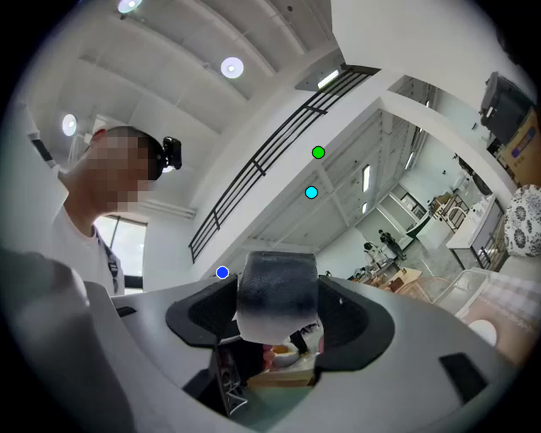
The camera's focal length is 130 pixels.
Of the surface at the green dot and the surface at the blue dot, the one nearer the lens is the surface at the green dot.
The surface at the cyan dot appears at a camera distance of 2.41 meters.
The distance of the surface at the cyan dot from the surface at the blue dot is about 2.96 meters.
